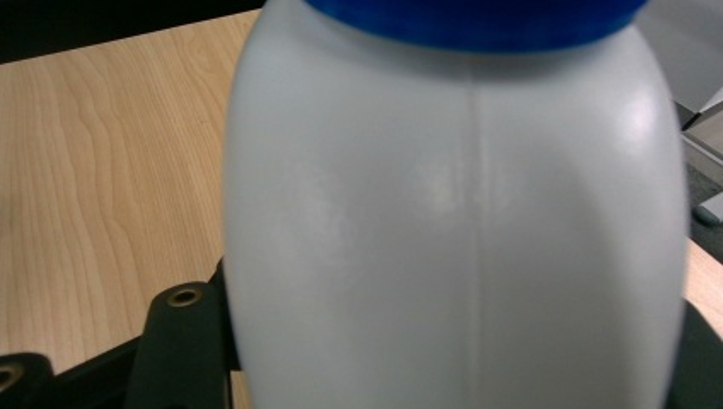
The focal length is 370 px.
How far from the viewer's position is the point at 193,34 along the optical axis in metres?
0.43

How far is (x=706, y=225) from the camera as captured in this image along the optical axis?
103.0 centimetres

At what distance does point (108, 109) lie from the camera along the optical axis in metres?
0.35

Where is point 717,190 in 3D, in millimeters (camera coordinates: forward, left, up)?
(1104, -1072, 46)

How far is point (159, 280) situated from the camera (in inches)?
9.76

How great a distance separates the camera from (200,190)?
294 millimetres

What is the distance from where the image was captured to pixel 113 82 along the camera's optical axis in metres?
0.37

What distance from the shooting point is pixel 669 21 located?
1.18 m

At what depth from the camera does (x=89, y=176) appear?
0.30 metres

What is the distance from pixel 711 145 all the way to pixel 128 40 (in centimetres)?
163.4

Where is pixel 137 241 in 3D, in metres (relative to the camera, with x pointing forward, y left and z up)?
(0.265, 0.161, -0.026)

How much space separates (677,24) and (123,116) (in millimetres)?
1556

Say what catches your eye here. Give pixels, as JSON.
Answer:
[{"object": "white bottle", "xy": [461, 224]}]

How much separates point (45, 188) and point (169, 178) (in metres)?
0.10

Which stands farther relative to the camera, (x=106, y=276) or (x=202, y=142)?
(x=202, y=142)

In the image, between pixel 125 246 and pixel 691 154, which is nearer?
pixel 125 246

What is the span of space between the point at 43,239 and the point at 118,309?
89 mm

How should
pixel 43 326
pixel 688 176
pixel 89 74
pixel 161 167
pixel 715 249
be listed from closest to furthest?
pixel 43 326, pixel 161 167, pixel 89 74, pixel 715 249, pixel 688 176
